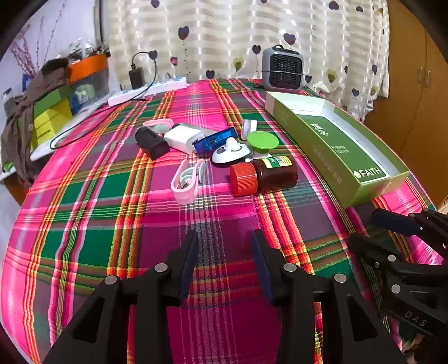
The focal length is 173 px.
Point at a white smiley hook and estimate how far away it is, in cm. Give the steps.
Position in the image: (232, 152)
Opposite edges: (220, 164), (241, 143)
Size in the image = sqrt((241 - 220)^2 + (164 - 143)^2) = 30 px
Real size ≈ 3.1 cm
Distance from the camera = focal length * real size / size in the image = 173 * 3.1 / 30 = 17.9 cm
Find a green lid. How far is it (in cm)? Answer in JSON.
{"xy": [262, 140], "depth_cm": 16.8}
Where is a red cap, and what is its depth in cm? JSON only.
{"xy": [243, 179], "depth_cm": 13.5}
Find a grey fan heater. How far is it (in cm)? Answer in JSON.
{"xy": [283, 68], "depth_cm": 35.1}
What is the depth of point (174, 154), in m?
0.203
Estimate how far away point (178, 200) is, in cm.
14.7
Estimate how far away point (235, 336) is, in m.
0.079
